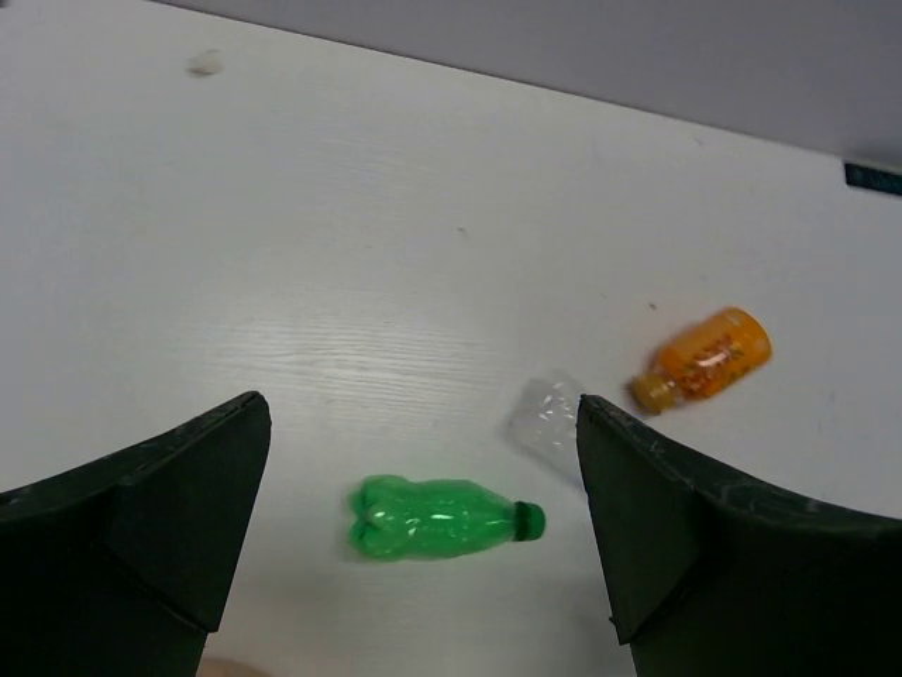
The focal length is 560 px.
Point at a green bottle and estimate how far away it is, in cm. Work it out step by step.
Position in the image: (437, 518)
Edge pixels: (447, 480), (447, 557)
Size in pixels = 557 − 480 = 77 px
Actual size ≈ 5.6 cm
Distance = focal length × actual size / size in pixels = 560 × 5.6 / 77 = 40.7 cm
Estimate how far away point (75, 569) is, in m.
0.071
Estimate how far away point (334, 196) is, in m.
0.487
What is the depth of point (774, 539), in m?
0.061
